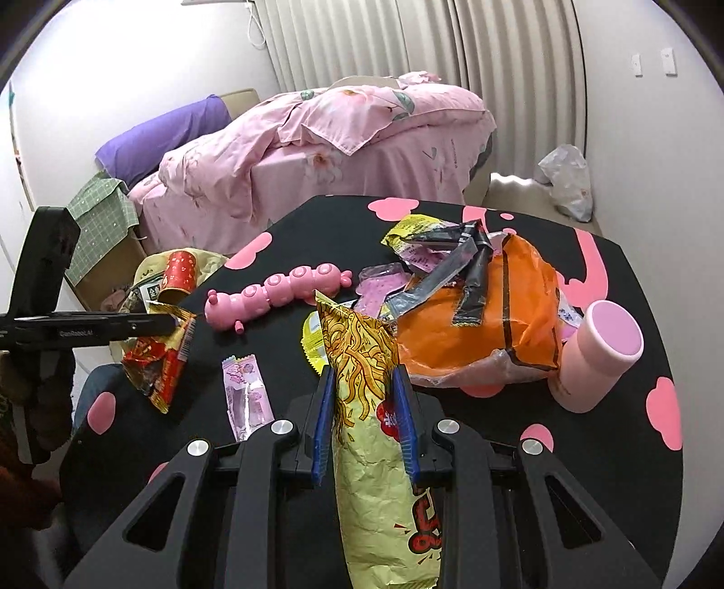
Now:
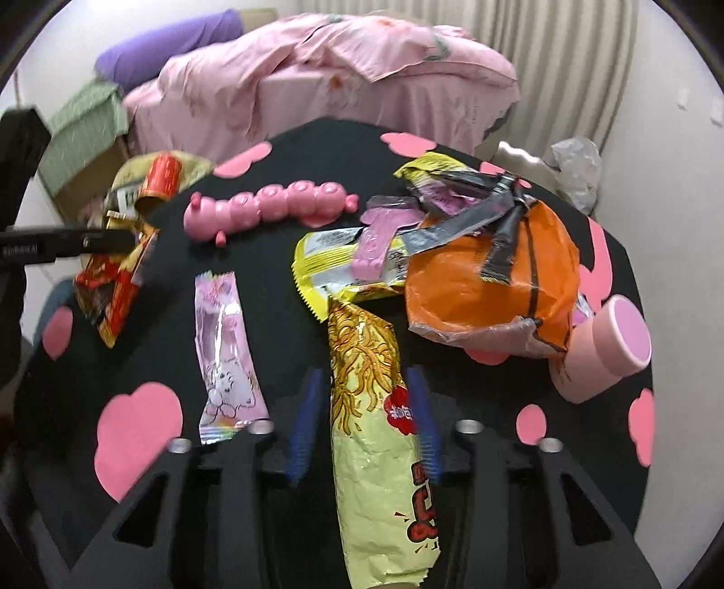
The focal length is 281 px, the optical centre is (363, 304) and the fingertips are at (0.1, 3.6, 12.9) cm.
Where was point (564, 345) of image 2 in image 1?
[554, 362]
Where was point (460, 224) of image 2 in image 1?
[435, 280]
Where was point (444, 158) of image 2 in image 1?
[420, 218]
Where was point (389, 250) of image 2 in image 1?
[380, 316]
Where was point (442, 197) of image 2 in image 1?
[420, 258]
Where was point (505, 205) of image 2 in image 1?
[470, 252]
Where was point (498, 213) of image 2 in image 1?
[466, 261]
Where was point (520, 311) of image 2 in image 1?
[496, 344]
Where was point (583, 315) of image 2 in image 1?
[574, 328]
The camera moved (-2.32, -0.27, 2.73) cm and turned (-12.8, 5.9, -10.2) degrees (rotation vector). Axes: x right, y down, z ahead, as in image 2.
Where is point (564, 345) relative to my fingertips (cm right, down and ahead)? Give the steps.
Same point in image 1: (554, 362)
Lens distortion: too large to triangulate
Depth by eye ~ 14.3 cm
Right of the camera ~ 12.8 cm
Down from the camera ~ 2.6 cm
Offset = (right, down, depth) - fingertips = (12.8, 2.6, 14.3) - (0.1, 3.6, 12.9) = (12.7, -1.0, 1.4) cm
If I closed now, would that point be between the fingertips? no
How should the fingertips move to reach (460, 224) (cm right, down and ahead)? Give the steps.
Same point in image 1: (435, 280)
Lens distortion: too large to triangulate
Depth by eye ~ 16.0 cm
Right of the camera ~ 6.0 cm
Down from the camera ~ -4.9 cm
Offset = (right, down, depth) - fingertips = (6.0, -4.9, 16.0) - (0.1, 3.6, 12.9) = (5.9, -8.5, 3.1) cm
If I closed now, would that point be between the fingertips? no
